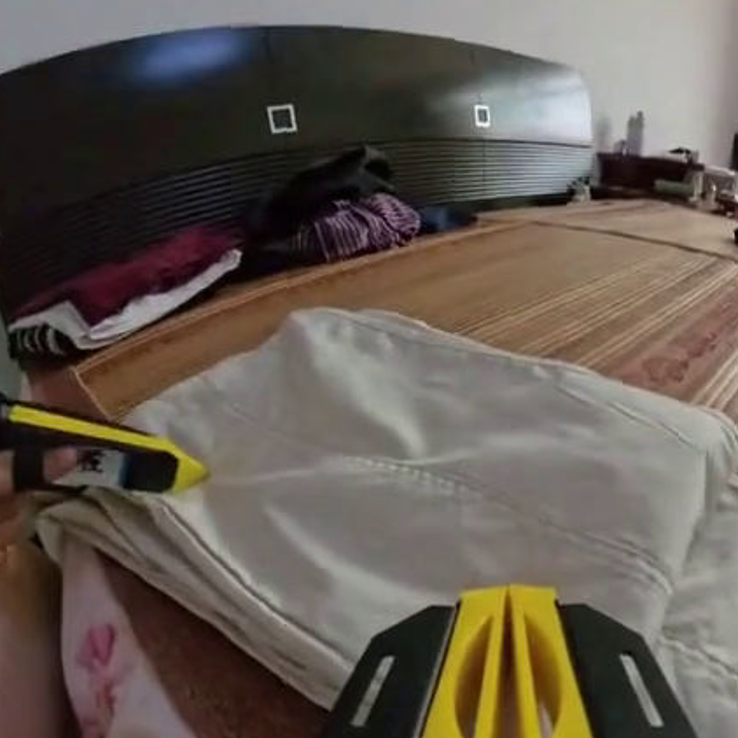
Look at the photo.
> the camera and the surface at (156,716) more than 100 millimetres apart?
a) Yes
b) No
a) Yes
> Tell me the distance from the viewpoint to the surface at (215,448).
a) 360 millimetres
b) 80 millimetres
c) 38 millimetres
d) 170 millimetres
a) 360 millimetres
> How much is the distance from the surface at (156,716) to the surface at (215,448)?
a) 189 millimetres
b) 390 millimetres
c) 802 millimetres
d) 92 millimetres
a) 189 millimetres
> the depth at the surface at (731,163)?
a) 635 millimetres
b) 3225 millimetres
c) 1092 millimetres
d) 1876 millimetres
b) 3225 millimetres
